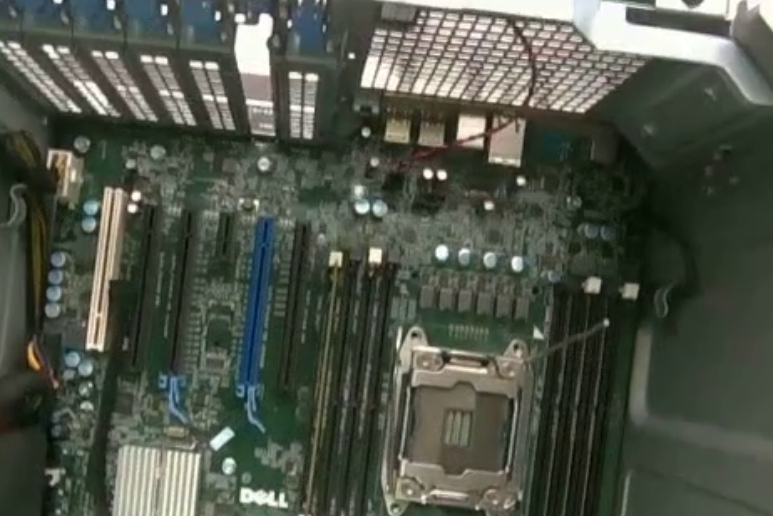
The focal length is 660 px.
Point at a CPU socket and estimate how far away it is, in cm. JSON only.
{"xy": [459, 401], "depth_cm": 35.7}
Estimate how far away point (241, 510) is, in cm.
36.0
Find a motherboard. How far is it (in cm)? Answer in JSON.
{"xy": [370, 334], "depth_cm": 35.9}
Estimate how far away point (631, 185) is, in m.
0.36
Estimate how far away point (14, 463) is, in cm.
29.8
